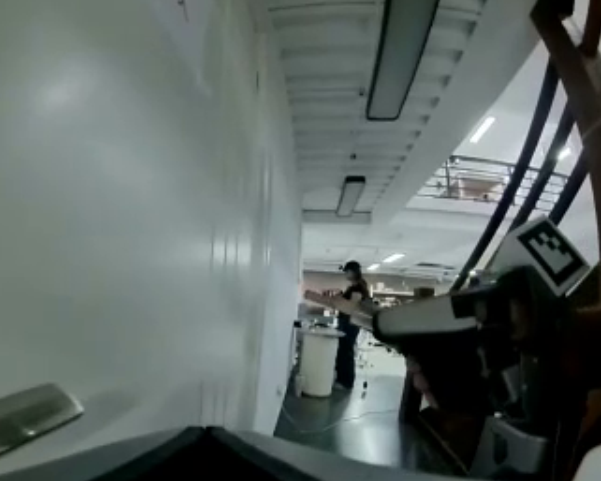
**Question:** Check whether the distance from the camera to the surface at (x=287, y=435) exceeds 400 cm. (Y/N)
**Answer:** N.

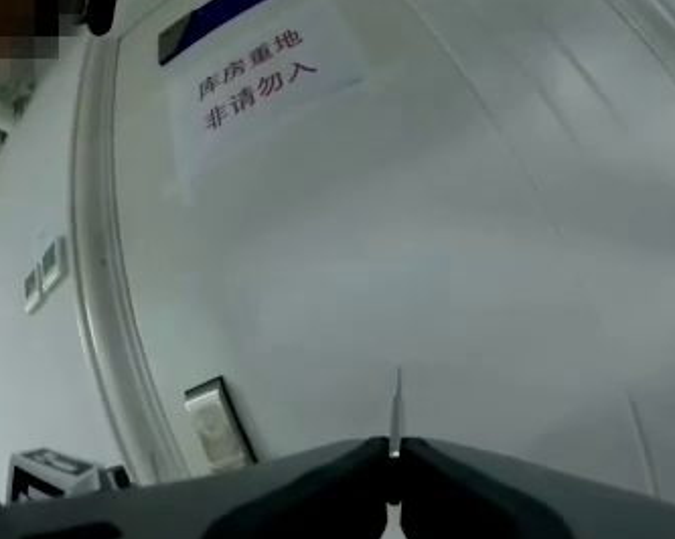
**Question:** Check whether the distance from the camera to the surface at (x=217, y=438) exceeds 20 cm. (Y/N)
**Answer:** Y.

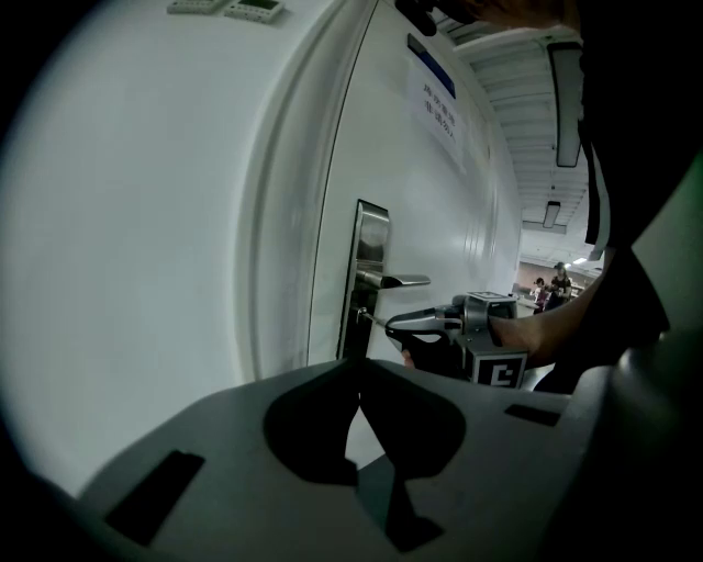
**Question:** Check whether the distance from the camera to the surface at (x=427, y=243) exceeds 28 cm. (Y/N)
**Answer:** Y.

